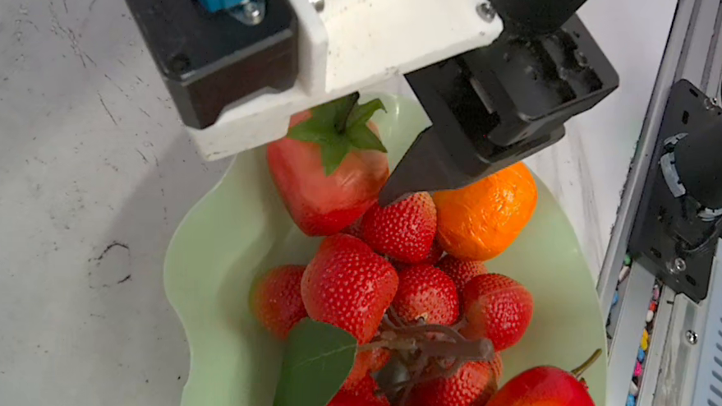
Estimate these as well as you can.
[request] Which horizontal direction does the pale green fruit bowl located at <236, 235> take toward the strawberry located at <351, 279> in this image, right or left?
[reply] right
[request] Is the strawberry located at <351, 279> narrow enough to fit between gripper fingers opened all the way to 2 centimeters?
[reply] nope
